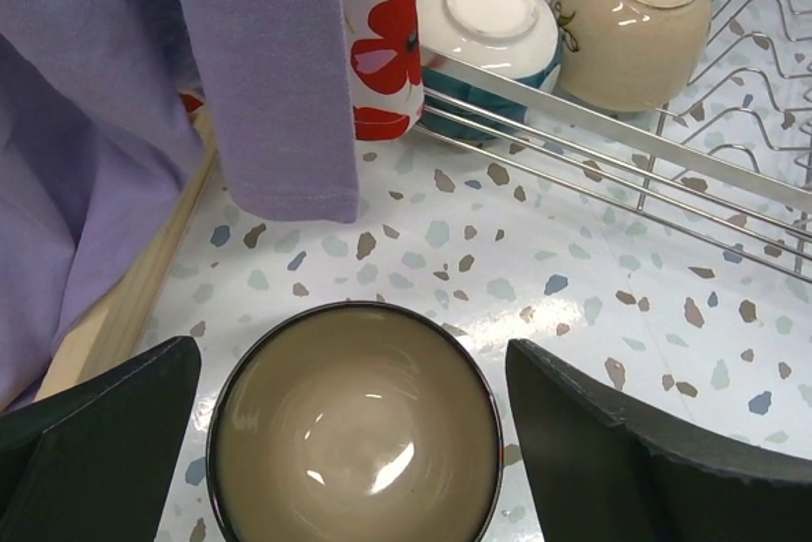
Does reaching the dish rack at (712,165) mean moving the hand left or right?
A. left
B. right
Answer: B.
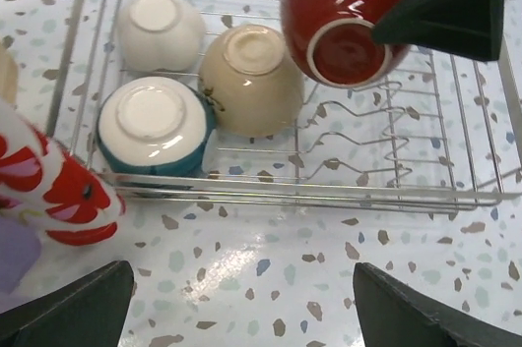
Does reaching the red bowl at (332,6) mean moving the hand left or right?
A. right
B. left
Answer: A.
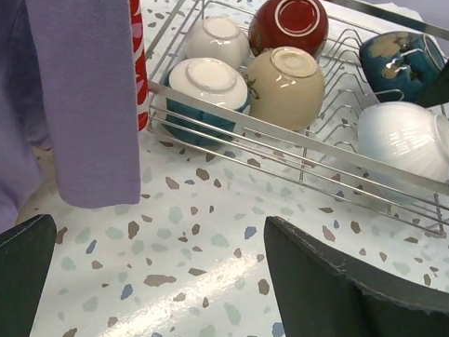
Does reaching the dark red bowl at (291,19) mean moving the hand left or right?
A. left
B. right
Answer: B.
